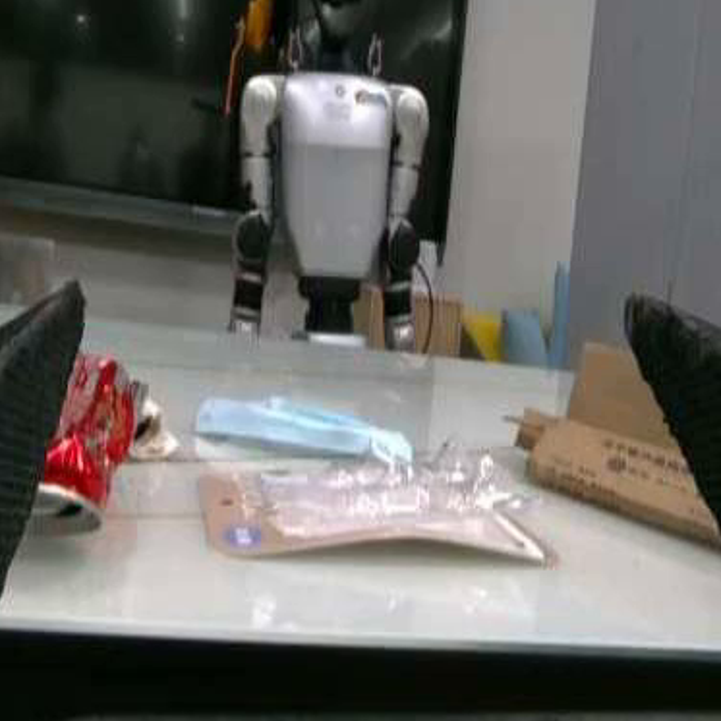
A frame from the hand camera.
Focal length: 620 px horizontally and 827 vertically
From one end to the other, the face mask is roughly 17 cm.
As far as I can tell, the face mask is 47 cm from the camera.
The image puts the red wrapper at a depth of 28 cm.
